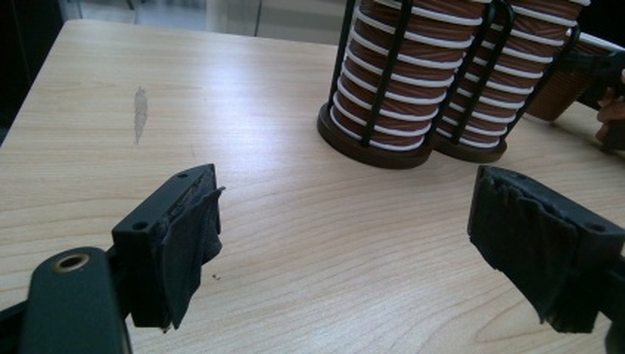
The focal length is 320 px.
### Which one is more in the foreground, the spot at (267, 49) or the spot at (437, 92)?
the spot at (437, 92)

### Estimate depth: the spot at (317, 92).
roughly 362 mm

### Could you figure out which of the spot at (15, 146) and the spot at (28, 235) is farther away?
the spot at (15, 146)

### depth of the spot at (332, 247)
roughly 181 mm

### The spot at (437, 92) and the spot at (267, 49): distance?
roughly 287 mm

